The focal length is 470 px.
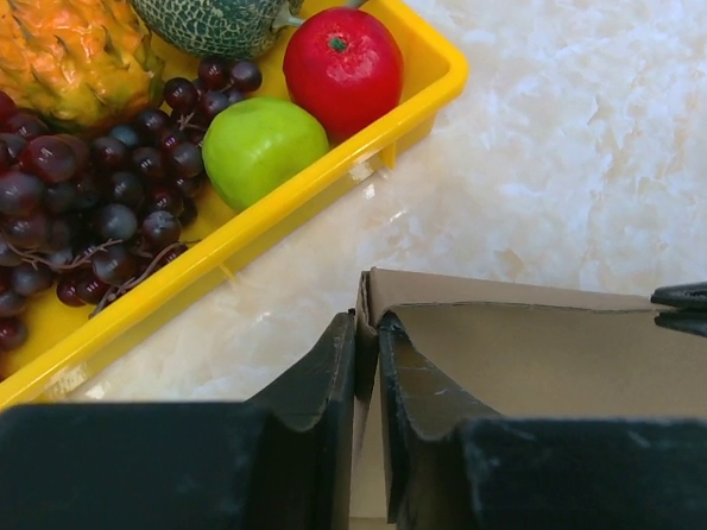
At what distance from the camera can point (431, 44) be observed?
27.5cm

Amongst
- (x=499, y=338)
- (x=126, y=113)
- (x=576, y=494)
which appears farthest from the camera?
(x=126, y=113)

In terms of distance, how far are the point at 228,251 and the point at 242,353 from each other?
72 mm

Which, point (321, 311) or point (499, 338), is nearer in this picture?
point (499, 338)

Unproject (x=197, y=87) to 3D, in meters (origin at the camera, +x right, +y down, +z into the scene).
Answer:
(-0.102, -0.116, 0.305)

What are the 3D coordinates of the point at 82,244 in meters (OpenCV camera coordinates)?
(-0.145, -0.011, 0.251)

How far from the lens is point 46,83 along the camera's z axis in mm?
246

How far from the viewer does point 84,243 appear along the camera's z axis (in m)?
0.25

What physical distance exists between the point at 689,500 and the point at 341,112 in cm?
27.0

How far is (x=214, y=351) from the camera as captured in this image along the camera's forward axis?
28.2 centimetres

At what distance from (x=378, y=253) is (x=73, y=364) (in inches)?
6.95

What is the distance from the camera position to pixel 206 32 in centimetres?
28.0

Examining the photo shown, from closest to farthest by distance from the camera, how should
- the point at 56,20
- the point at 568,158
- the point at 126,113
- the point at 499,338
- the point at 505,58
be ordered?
the point at 499,338, the point at 56,20, the point at 126,113, the point at 568,158, the point at 505,58

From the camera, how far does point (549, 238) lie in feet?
0.97

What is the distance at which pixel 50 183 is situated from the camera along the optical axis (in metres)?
0.22

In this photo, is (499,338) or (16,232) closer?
(499,338)

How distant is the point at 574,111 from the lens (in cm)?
33.0

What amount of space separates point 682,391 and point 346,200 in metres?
0.21

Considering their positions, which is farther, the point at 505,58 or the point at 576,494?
the point at 505,58

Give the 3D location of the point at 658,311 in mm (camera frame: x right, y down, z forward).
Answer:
(105, 16, 156)

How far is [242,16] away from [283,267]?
15.3cm

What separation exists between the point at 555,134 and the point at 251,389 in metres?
0.27

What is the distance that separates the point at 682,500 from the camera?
29 mm
